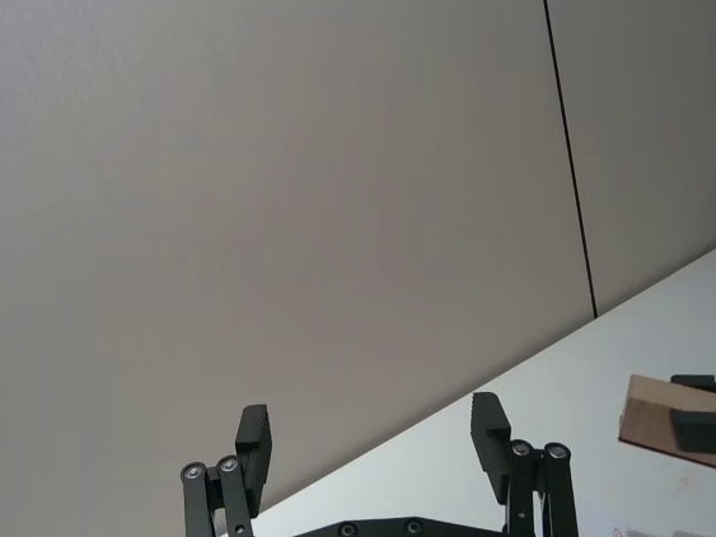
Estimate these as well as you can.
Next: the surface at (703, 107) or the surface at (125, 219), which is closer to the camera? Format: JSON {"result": "surface at (125, 219)"}
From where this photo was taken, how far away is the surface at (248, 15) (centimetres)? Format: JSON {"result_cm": 36}
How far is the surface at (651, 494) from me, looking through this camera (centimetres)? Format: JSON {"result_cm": 31}
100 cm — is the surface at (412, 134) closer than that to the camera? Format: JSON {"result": true}
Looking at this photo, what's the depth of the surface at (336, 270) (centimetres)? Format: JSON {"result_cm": 42}
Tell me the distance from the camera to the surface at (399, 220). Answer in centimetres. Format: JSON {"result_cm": 44}
